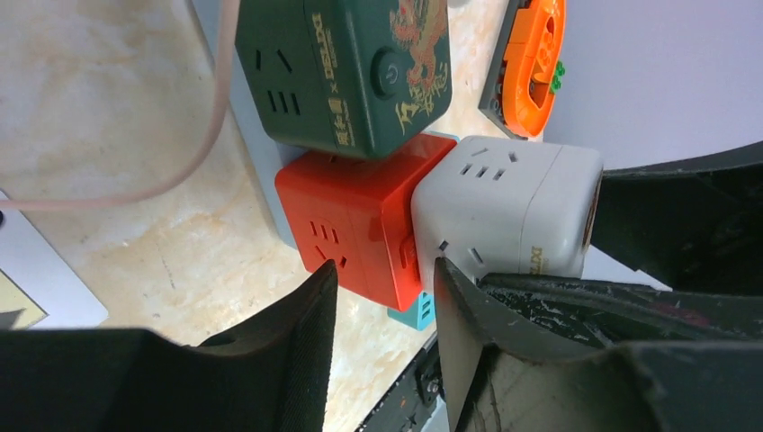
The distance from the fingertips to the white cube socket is 50 millimetres.
